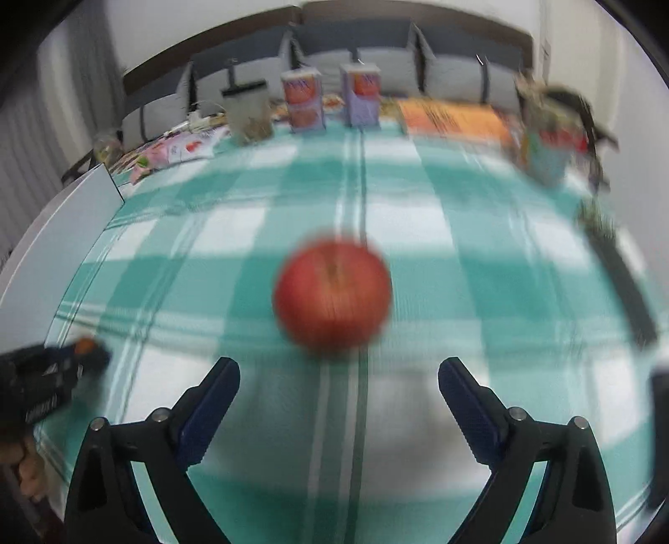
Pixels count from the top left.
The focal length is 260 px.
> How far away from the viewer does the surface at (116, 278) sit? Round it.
22 cm.
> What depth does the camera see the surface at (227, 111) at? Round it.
35 cm.
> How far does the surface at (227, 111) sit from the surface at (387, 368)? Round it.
48 cm.
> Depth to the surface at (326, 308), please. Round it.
12 cm.
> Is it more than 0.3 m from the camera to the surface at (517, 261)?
No.
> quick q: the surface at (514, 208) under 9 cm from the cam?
No.
